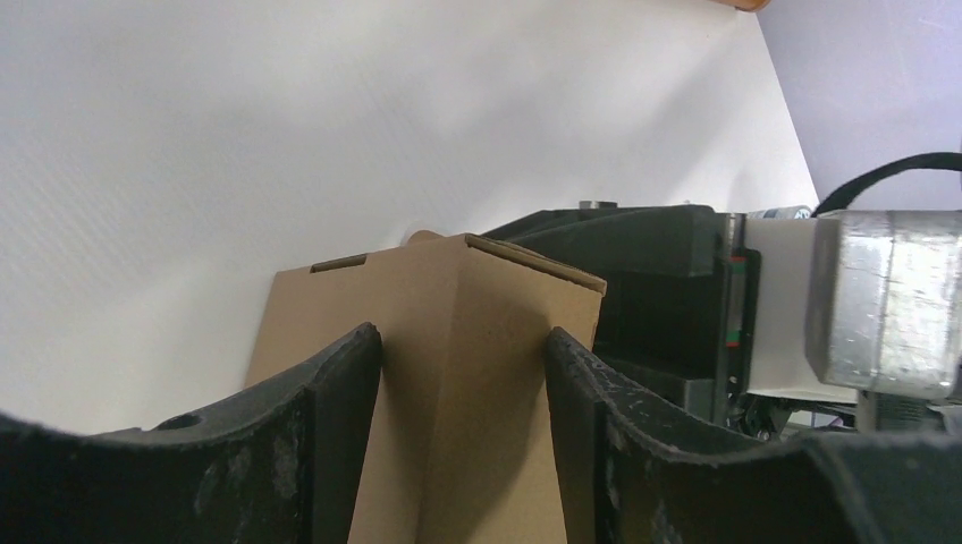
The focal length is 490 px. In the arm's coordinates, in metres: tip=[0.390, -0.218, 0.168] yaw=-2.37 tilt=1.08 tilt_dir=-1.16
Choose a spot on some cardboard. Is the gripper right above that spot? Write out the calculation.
Cardboard: pixel (462, 297)
Going straight down, the gripper lands at: (459, 332)
Offset right in the picture ≈ -0.014 m
Offset up in the picture ≈ 0.010 m
Picture right, in the arm's axes = (cos(yaw), sin(yaw)) = (cos(-2.37), sin(-2.37)) = (-0.717, -0.697)
Picture up, in the arm's axes = (-sin(yaw), cos(yaw)) = (0.697, -0.717)
Move = offset right × picture right + offset up × picture up = -0.014 × (-0.717, -0.697) + 0.010 × (0.697, -0.717) = (0.017, 0.003) m
Goal = tip + move = (0.390, -0.218) + (0.017, 0.003) = (0.407, -0.215) m
Distance to move = √(0.017² + 0.003²) = 0.017 m
Lined up (within 0.02 m)? 0.017 < 0.02, so yes
